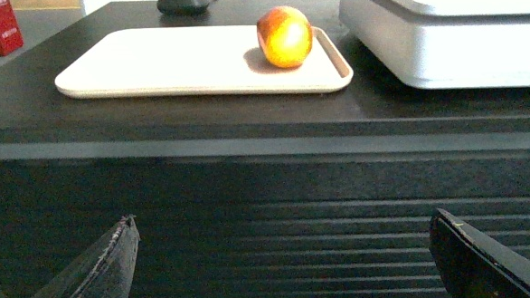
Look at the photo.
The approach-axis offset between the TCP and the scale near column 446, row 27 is 8.9 inches.
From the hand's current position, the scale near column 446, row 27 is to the right.
